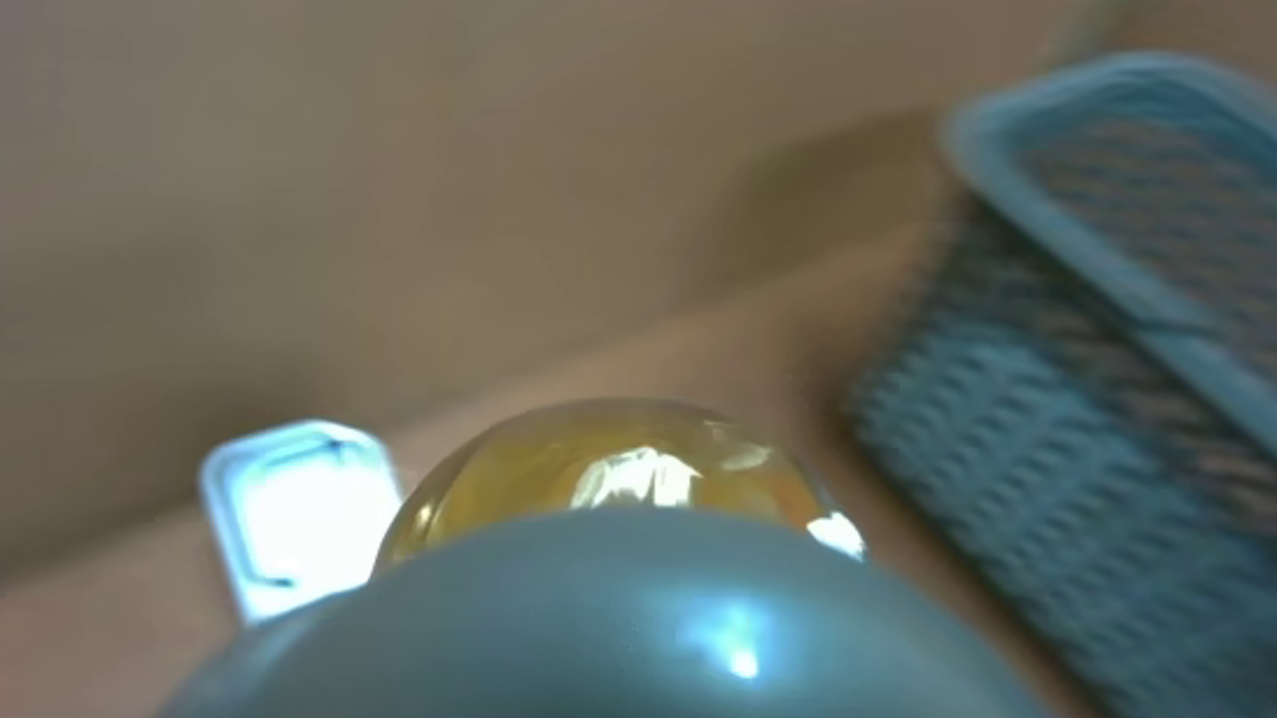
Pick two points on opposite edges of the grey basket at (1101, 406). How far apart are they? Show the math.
Actual size ~ 42.8 cm
Edges: (1097, 64), (1097, 695)
Size in the image = 695 - 64 = 631 px
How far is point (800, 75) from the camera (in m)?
0.535
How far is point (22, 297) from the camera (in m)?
0.344
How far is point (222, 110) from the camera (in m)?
0.330
